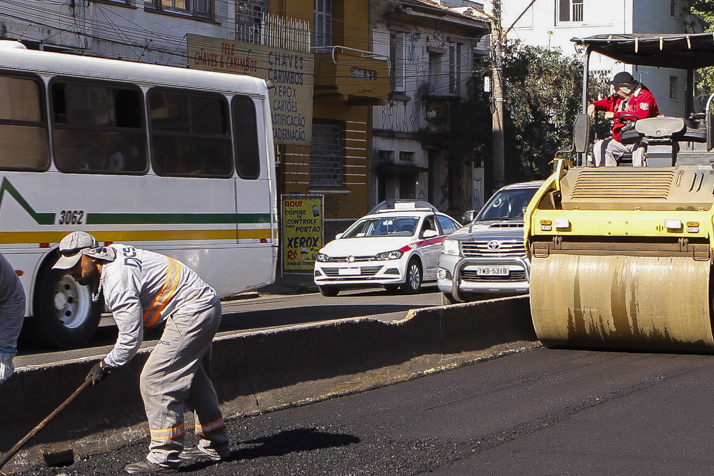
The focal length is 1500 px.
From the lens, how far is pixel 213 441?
29.5 feet

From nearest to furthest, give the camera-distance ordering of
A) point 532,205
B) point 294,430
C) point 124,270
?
point 124,270
point 294,430
point 532,205

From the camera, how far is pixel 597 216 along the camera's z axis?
13846 millimetres

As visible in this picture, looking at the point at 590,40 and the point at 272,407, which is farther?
the point at 590,40

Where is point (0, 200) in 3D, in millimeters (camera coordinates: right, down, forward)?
(-3527, -371, 14857)

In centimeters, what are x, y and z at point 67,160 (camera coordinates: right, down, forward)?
(-301, -81, 1561)

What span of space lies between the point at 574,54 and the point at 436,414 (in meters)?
41.8

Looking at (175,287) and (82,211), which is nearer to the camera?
(175,287)

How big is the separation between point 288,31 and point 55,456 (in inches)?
1132

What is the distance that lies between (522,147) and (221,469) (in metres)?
37.2

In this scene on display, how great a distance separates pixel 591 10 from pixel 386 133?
1442cm

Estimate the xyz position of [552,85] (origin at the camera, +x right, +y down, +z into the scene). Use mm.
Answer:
(6049, -4717, 46338)

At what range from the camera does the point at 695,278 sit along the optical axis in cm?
1330

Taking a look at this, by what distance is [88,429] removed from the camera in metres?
9.79

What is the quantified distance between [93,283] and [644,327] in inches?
270

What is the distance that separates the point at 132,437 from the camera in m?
10.0

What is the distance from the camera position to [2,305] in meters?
6.79

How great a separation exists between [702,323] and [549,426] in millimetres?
3860

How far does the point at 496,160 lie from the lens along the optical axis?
29.5m

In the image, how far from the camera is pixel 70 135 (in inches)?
616

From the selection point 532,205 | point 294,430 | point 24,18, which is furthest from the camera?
point 24,18

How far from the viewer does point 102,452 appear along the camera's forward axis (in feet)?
31.5

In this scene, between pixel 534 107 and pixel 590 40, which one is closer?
pixel 590 40
